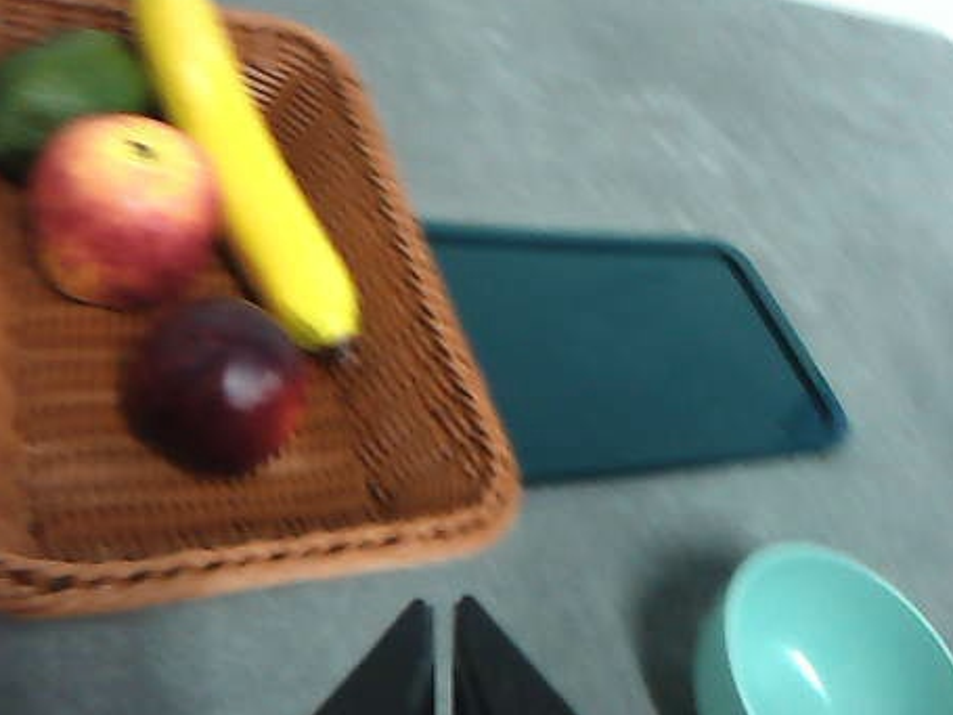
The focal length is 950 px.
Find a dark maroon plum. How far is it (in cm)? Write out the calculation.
Position in the image: (216, 386)
Edge pixels: (163, 455), (271, 319)
Size in pixels = sqrt((271 - 163)**2 + (455 - 319)**2) = 174 px
True size ~ 6.1 cm
Depth = focal length * true size / size in pixels = 950 * 6.1 / 174 = 33.3 cm
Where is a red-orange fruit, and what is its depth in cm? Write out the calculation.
Position in the image: (120, 208)
Edge pixels: (112, 115), (136, 300)
Size in pixels = sqrt((136 - 112)**2 + (300 - 115)**2) = 187 px
True size ~ 6.9 cm
Depth = focal length * true size / size in pixels = 950 * 6.9 / 187 = 35.1 cm
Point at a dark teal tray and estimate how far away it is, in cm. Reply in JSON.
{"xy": [629, 353], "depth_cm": 52.0}
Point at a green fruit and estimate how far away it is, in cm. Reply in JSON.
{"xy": [55, 87], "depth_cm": 37.9}
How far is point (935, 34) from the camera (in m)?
1.055
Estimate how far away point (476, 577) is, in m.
0.398
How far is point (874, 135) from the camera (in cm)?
83.5
